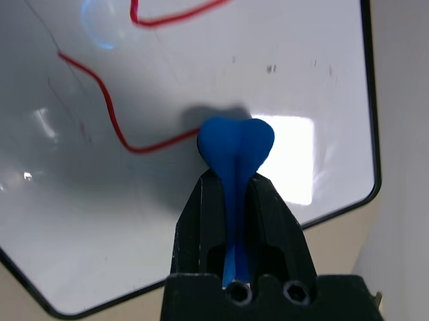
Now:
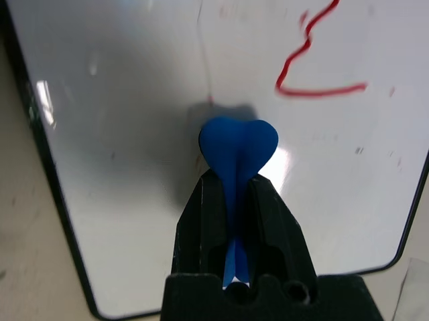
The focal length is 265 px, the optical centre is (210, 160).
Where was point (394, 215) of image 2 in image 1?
[357, 133]
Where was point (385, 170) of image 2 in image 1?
[318, 82]
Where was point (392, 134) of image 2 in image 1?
[308, 37]
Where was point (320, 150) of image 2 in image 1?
[225, 77]
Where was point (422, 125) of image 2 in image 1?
[342, 16]
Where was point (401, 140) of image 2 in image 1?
[323, 40]
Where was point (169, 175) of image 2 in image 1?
[71, 147]
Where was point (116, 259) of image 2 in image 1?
[56, 247]
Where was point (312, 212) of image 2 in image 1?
hidden
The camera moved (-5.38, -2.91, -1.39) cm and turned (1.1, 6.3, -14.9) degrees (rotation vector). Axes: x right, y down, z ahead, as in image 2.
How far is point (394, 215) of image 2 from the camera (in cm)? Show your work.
Match in image 1: (357, 133)
Lens distortion: small
Without the rotation = (357, 133) rotated by (-1.1, -6.3, 14.9) degrees = (322, 172)
Parallax in x = 322 − 394 = -72 px
Pixels from centre = 322 − 210 = 112 px
Depth = (focal length × move right − pixels from centre × move ahead) ÷ parallax = (265 × (-5.38) − 112 × (-1.39)) ÷ (-72) = (-1425.7 − (-155.68)) ÷ (-72) = -1270.02 ÷ (-72) = 17.6 cm
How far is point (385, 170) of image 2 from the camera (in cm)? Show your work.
Match in image 1: (318, 82)
Lens distortion: small
Without the rotation = (318, 82) rotated by (-1.1, -6.3, 14.9) degrees = (300, 116)
Parallax in x = 300 − 385 = -85 px
Pixels from centre = 300 − 210 = 90 px
Depth = (focal length × move right − pixels from centre × move ahead) ÷ parallax = (265 × (-5.38) − 90 × (-1.39)) ÷ (-85) = (-1425.7 − (-125.1)) ÷ (-85) = -1300.6 ÷ (-85) = 15.3 cm
